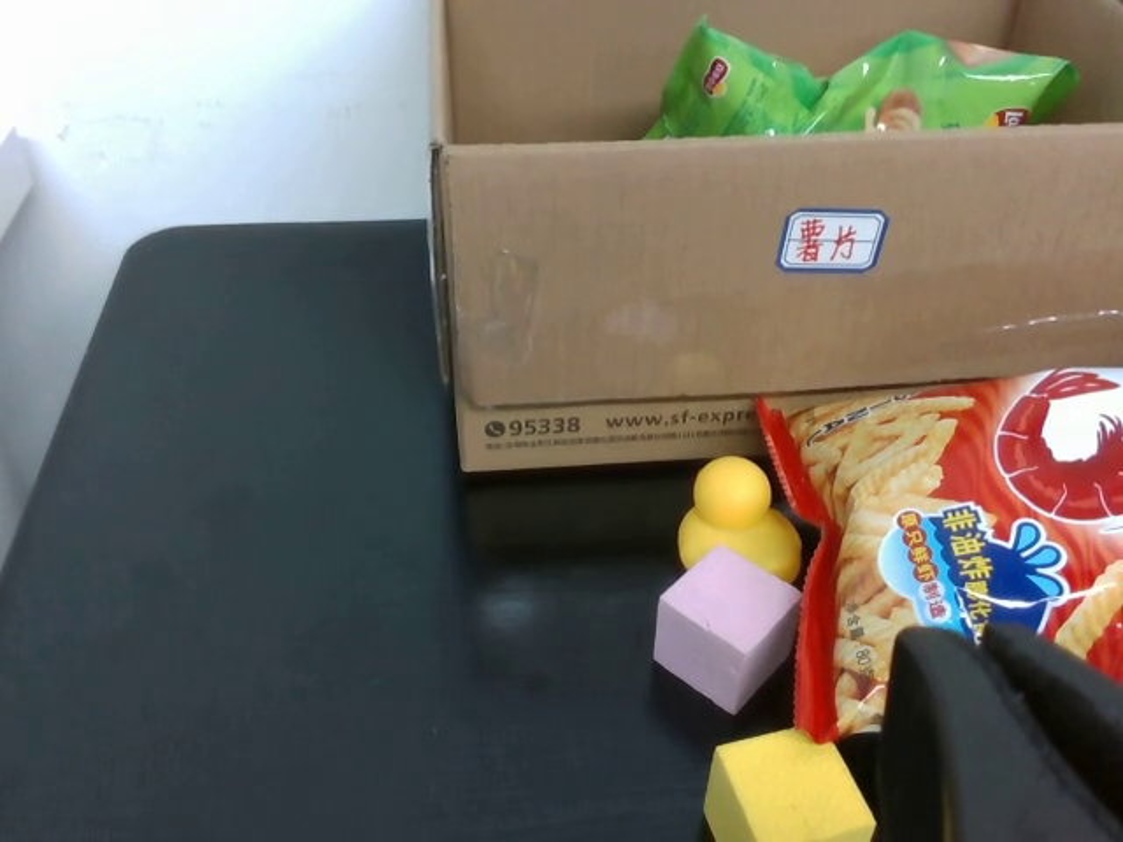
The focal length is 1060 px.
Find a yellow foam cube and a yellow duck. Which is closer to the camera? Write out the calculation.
Yellow foam cube: at (783, 790), depth ≈ 31.3 cm
Yellow duck: at (737, 514), depth ≈ 40.4 cm
Comparison: 31.3 < 40.4
Closer to the camera: yellow foam cube
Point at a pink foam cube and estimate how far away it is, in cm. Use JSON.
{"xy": [727, 625], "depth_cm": 36.1}
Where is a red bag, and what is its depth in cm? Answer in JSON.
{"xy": [985, 511], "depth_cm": 33.8}
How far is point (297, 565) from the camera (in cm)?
42.4
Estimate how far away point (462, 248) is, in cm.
37.7
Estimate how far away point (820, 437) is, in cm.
40.3
